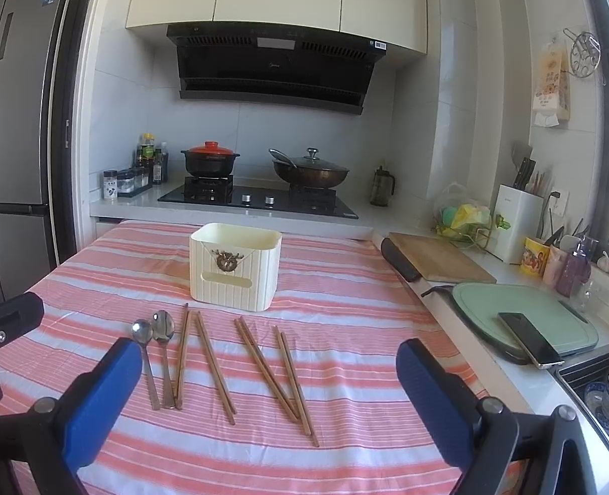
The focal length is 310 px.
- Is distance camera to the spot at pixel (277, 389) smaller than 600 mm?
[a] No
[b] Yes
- [b]
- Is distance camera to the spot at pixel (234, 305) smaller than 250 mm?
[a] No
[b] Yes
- [a]
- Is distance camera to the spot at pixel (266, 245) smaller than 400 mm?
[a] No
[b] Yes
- [a]
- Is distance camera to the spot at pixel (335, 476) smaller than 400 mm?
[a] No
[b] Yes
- [b]
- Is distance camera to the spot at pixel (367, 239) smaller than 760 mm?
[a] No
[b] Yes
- [a]
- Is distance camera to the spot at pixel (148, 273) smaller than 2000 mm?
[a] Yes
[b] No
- [a]
